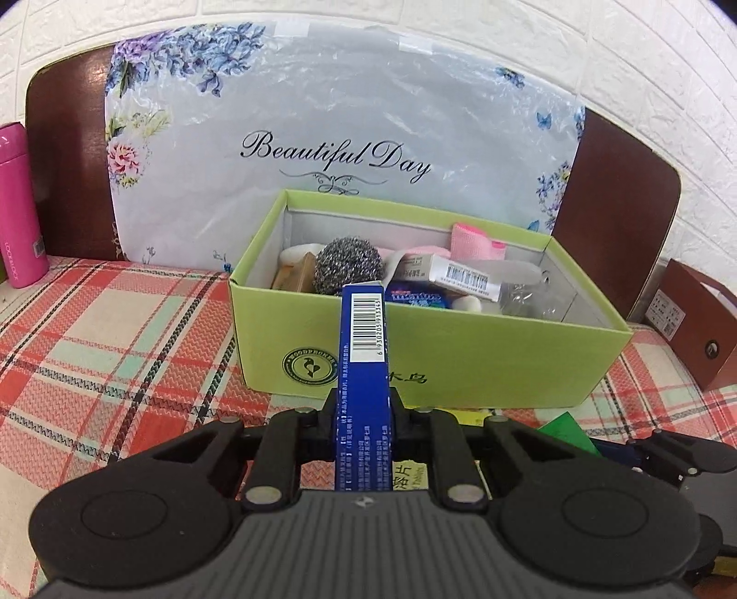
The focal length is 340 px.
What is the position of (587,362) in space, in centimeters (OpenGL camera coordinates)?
(16.6, -3.8, -21.3)

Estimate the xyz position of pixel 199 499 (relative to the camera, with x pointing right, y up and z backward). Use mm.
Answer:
(-32, -37, -54)

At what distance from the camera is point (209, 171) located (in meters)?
0.284

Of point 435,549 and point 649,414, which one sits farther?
point 649,414

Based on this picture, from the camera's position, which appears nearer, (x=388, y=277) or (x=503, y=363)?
(x=503, y=363)

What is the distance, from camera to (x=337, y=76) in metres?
0.242

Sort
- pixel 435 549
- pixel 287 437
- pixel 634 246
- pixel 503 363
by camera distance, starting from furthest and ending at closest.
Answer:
1. pixel 634 246
2. pixel 503 363
3. pixel 287 437
4. pixel 435 549

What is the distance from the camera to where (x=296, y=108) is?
257mm

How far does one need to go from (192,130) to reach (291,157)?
0.334ft

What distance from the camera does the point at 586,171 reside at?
0.292 meters

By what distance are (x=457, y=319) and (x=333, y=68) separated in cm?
23.3

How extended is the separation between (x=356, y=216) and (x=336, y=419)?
235mm

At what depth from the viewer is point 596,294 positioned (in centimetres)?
24.6

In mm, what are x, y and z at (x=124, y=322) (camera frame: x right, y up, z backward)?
(-211, -10, -248)

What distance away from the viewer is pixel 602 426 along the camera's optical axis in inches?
9.51

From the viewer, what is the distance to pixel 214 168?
28.3 cm

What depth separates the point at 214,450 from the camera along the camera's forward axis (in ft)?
0.245

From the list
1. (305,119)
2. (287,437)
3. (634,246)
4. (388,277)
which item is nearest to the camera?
(287,437)

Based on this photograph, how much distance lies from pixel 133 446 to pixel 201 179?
0.245 meters

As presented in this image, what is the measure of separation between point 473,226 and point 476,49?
7.24 inches

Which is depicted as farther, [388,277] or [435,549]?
[388,277]

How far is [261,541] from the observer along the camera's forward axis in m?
0.046
